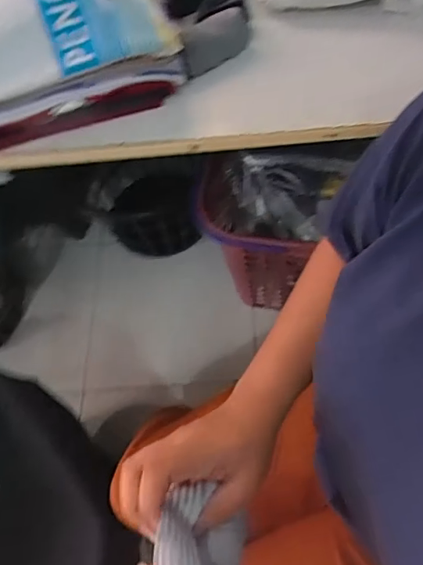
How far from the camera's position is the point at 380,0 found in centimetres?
61.6

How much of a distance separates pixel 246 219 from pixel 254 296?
0.26 meters

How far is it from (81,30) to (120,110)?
9.9 centimetres

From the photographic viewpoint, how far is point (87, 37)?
52.2 cm

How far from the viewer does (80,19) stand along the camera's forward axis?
520 millimetres

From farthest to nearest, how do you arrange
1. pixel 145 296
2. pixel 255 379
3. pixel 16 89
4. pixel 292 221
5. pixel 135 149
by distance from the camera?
1. pixel 145 296
2. pixel 292 221
3. pixel 135 149
4. pixel 16 89
5. pixel 255 379

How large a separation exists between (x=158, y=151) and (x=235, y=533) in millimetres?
402

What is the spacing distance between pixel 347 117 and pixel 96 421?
874mm

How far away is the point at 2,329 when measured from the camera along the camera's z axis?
1287 mm

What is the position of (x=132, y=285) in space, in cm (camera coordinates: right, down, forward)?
(-20.5, 0.5, 131.0)

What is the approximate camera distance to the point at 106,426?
3.499 ft

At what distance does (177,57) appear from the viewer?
56.0 cm

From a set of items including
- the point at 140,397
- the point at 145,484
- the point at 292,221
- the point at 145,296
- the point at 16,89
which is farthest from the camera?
the point at 145,296

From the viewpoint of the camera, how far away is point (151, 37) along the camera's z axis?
1.766ft

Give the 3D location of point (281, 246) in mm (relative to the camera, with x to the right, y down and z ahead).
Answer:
(122, -64, 852)

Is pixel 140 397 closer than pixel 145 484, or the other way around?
pixel 145 484

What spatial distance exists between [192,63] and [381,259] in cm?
41.1

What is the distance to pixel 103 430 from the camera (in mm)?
1060

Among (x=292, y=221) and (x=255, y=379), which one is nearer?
(x=255, y=379)

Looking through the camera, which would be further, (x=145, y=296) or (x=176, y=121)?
(x=145, y=296)

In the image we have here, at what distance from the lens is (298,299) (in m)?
0.47

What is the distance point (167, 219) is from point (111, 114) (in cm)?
47.1

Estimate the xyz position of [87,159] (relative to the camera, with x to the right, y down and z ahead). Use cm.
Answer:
(-14.8, -14.9, 59.2)
